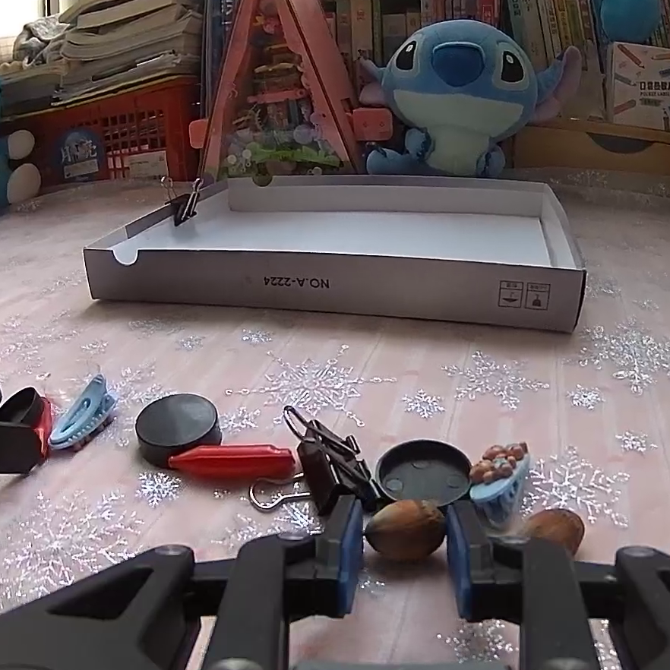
1. Is a rightward sweep from the image centre the one that risks meeting the black puck @ (178, 428)?
no
2. Reading the photo left to right like a line of English text, do you come to the red clip @ (232, 459) after or before the photo's centre?
before
3. Which horizontal direction in the camera image points from the black lid @ (423, 473) toward the black puck @ (178, 428): right or left?
left
4. If the black lid @ (423, 473) and the red clip @ (232, 459) were both pushed rightward across the camera's view, which of the red clip @ (232, 459) or the black lid @ (423, 473) would be in the lead?
the black lid
